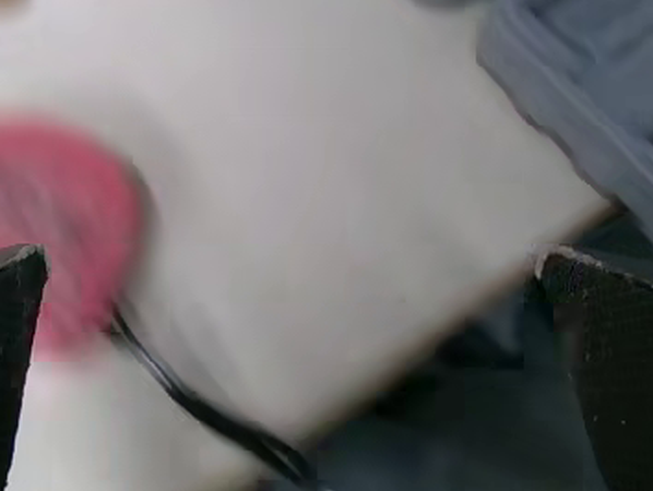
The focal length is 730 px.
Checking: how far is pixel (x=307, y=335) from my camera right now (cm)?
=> 19.3 centimetres
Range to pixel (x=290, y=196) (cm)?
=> 20.6 centimetres
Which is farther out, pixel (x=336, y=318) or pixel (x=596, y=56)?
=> pixel (x=596, y=56)
